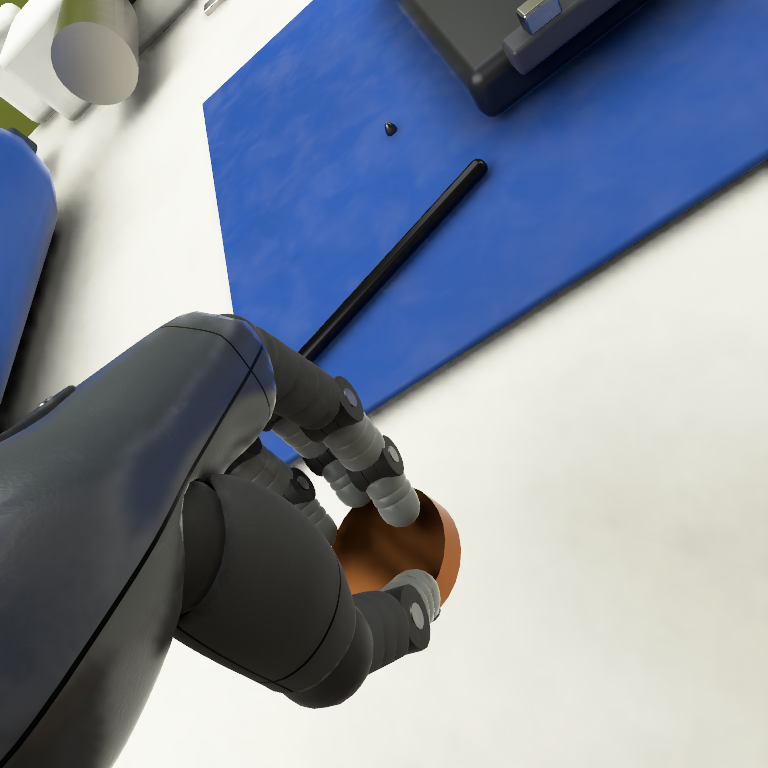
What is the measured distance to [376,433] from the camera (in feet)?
0.61

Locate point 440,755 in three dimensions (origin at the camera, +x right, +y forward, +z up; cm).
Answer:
(2.6, 26.4, -16.8)

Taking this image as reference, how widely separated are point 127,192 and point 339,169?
0.42m

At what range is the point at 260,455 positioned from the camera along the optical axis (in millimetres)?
194

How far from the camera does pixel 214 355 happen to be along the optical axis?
0.389ft

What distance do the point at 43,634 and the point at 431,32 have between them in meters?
0.48

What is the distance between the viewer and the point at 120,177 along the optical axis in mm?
815

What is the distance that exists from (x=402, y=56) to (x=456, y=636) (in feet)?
1.55

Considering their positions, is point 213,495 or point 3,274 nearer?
point 213,495

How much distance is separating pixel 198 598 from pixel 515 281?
28.5 centimetres

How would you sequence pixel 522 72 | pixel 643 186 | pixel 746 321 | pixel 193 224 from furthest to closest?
pixel 193 224 → pixel 522 72 → pixel 643 186 → pixel 746 321

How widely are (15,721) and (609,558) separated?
24.7 centimetres

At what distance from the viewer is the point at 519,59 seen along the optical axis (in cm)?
35.9

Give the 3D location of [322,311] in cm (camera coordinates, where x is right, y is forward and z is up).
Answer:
(-4.5, 42.7, 5.3)

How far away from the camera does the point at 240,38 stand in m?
0.79

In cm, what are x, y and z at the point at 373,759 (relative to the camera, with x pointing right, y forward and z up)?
(-0.5, 28.0, -18.1)

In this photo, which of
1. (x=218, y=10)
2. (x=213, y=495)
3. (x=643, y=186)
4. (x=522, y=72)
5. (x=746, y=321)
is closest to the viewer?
(x=213, y=495)

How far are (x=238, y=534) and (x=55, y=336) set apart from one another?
720 millimetres

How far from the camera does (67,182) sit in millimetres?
941

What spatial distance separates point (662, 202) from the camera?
309 mm

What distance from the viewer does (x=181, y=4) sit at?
3.184 feet

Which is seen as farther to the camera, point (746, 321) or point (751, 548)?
point (746, 321)

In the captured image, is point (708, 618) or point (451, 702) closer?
point (708, 618)
